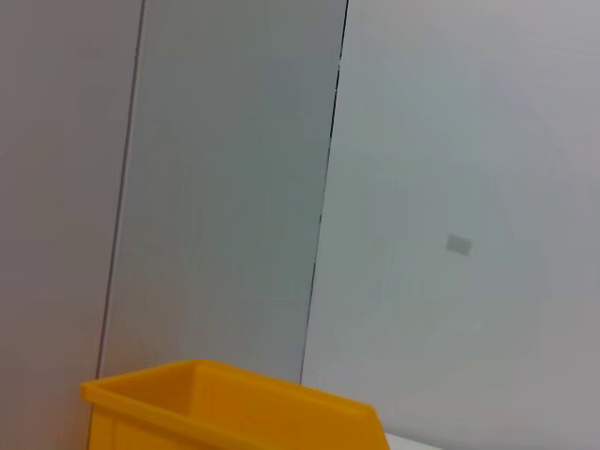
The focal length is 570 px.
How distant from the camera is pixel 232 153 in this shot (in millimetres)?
604

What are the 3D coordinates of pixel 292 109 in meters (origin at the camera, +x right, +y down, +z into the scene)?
(-0.001, -0.148, 0.713)

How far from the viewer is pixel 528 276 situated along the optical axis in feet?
2.343

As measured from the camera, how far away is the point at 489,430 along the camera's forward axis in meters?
0.724

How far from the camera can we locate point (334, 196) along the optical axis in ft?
2.681

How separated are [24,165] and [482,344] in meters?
0.575

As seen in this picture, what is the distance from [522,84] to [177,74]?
17.73 inches

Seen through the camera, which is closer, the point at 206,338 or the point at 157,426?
the point at 157,426

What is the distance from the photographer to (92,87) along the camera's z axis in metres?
0.430

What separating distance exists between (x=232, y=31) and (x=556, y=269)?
1.551ft

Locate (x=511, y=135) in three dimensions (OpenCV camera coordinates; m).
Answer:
(0.276, -0.117, 0.731)

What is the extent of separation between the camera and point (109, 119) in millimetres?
448

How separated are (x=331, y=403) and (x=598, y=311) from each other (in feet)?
1.292

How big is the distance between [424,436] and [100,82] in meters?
0.591

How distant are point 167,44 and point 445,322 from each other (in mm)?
488

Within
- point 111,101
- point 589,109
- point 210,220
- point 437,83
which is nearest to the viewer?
point 111,101

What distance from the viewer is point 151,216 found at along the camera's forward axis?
0.502m

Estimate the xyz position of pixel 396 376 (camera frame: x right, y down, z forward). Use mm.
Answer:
(138, 200, 772)

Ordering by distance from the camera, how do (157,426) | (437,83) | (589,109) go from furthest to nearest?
(437,83) → (589,109) → (157,426)

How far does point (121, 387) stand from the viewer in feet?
1.482

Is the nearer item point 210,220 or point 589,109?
point 210,220

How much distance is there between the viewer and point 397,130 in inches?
30.97

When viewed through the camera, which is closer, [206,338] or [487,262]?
[206,338]
